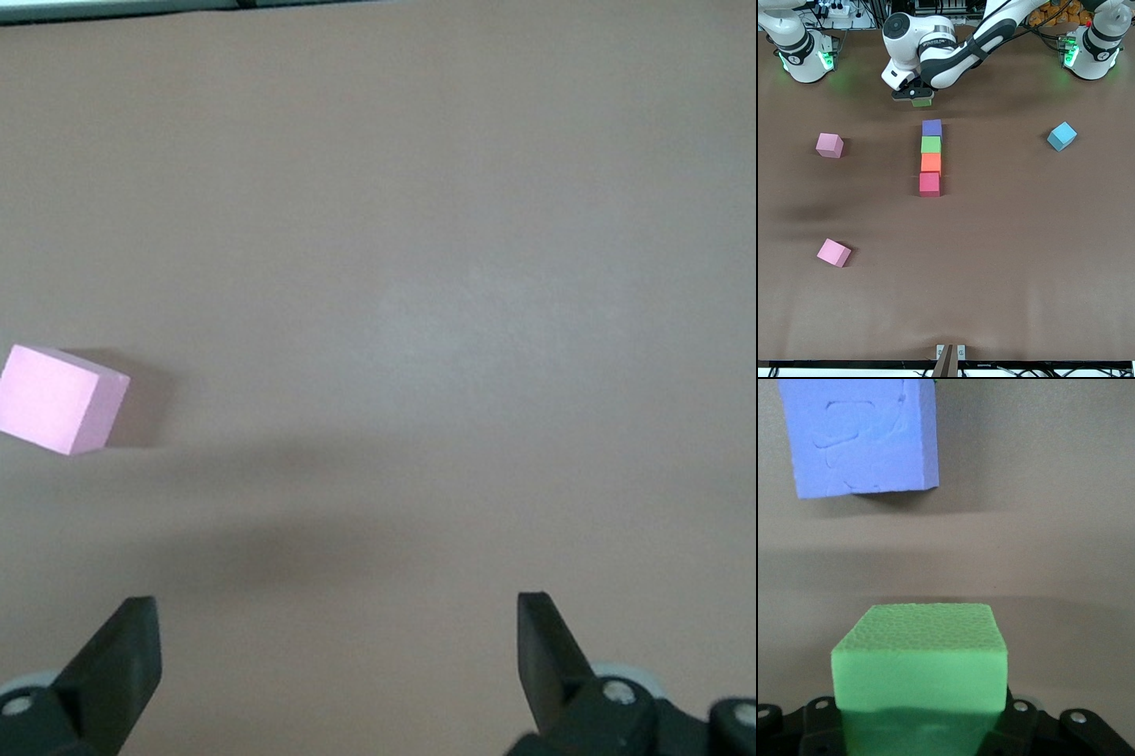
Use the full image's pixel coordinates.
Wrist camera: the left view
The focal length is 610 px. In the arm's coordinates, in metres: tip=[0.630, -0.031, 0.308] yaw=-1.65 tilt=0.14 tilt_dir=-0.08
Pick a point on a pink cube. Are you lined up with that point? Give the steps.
Pink cube: at (56, 400)
Going straight down, the gripper lands at: (363, 466)
Offset right in the image ~ -0.207 m
Offset up in the image ~ 0.054 m
Image right, in the arm's axes = (cos(yaw), sin(yaw)) = (cos(-1.65), sin(-1.65)) = (-0.079, -0.997)
Image up, in the arm's axes = (-sin(yaw), cos(yaw)) = (0.997, -0.079)
Move = offset right * image right + offset up * image up = -0.207 * (-0.079, -0.997) + 0.054 * (0.997, -0.079) = (0.070, 0.202) m
Goal = tip + move = (0.630, -0.031) + (0.070, 0.202) = (0.700, 0.171) m
Length of the move = sqrt(0.070**2 + 0.202**2) = 0.214 m
Lined up (within 0.02 m)? 0.214 >= 0.02, so no
